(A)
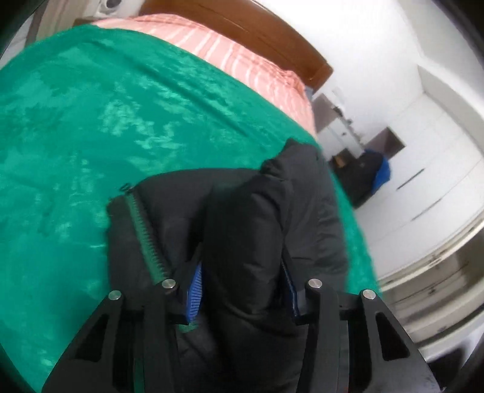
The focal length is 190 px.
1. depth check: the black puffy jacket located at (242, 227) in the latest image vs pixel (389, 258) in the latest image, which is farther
Pixel (389, 258) in the latest image.
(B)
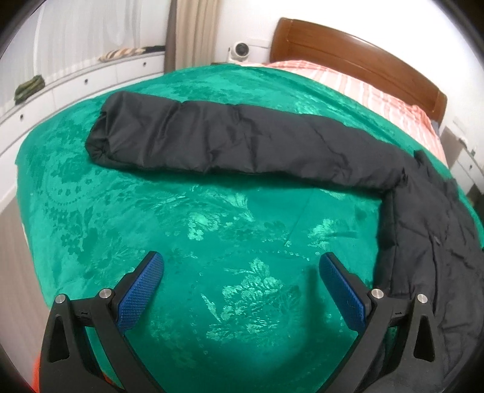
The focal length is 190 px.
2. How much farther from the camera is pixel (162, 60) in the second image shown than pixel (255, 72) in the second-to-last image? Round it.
22 centimetres.
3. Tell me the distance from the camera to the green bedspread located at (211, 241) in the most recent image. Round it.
13 centimetres.
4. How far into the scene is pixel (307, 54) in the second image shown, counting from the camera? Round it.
130 centimetres.
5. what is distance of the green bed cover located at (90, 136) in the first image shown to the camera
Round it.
21 centimetres.
